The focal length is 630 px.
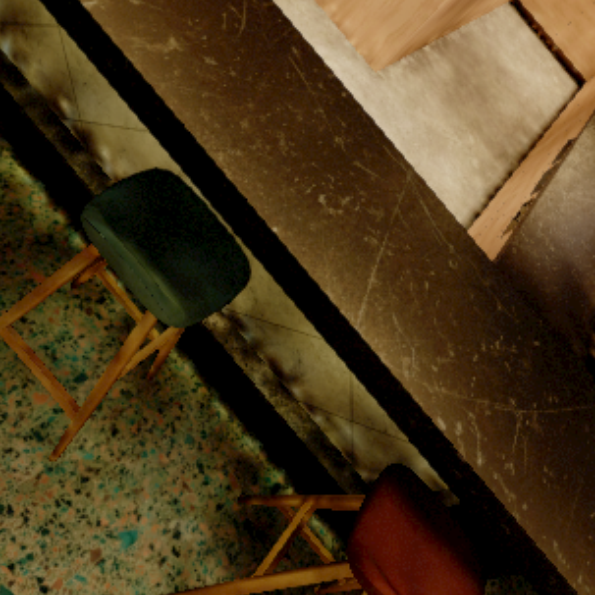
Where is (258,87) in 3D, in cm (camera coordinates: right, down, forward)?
(-10, -54, 155)

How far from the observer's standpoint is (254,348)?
2435 mm

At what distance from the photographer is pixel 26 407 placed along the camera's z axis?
2.12 meters

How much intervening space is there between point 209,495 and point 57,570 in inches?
21.5

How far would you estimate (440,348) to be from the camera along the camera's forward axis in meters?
1.52

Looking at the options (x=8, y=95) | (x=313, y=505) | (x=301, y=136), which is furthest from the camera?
(x=8, y=95)

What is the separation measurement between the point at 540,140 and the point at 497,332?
3.91 meters

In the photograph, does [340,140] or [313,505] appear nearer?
[340,140]

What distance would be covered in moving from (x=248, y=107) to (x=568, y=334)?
1.81 metres

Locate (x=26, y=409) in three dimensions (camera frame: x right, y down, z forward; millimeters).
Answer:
(-878, 353, 2116)

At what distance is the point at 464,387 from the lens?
1506mm

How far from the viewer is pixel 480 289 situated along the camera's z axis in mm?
1716

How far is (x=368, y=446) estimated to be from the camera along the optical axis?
7.74 ft

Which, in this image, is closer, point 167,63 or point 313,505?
point 167,63

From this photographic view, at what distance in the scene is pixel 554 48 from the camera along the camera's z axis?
6.51 meters

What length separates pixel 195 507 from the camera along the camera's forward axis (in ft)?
7.53

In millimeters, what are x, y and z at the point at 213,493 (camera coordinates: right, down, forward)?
(-300, 696, 2352)

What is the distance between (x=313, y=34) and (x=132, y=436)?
9.56 feet

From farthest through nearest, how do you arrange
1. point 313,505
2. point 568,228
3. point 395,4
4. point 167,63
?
1. point 395,4
2. point 568,228
3. point 313,505
4. point 167,63

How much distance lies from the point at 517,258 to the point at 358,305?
1511mm

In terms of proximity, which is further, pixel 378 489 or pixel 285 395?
pixel 285 395

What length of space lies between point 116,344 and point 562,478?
157 centimetres

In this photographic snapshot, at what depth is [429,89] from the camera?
181 inches
